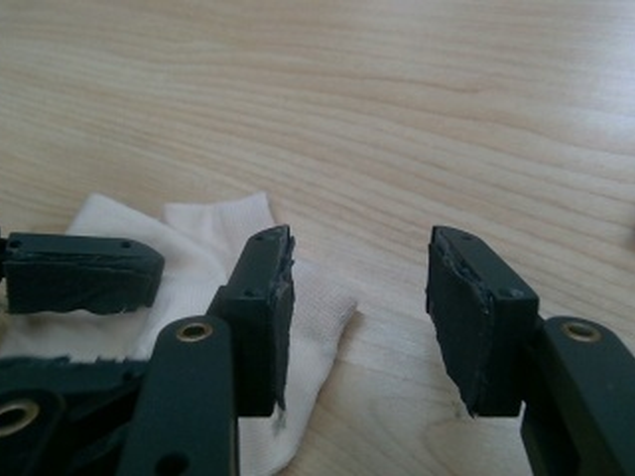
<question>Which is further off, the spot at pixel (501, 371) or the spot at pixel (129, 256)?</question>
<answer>The spot at pixel (129, 256) lies farther out.</answer>
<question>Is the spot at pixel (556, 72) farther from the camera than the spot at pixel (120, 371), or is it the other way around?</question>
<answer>The spot at pixel (556, 72) is the more distant one.</answer>
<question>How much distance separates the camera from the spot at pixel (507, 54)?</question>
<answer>The depth is 18.2cm.</answer>
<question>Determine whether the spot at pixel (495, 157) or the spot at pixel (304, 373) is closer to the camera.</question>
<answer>The spot at pixel (304, 373) is closer.</answer>
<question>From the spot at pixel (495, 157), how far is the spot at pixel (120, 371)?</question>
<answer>Around 13.9cm, point to point.</answer>
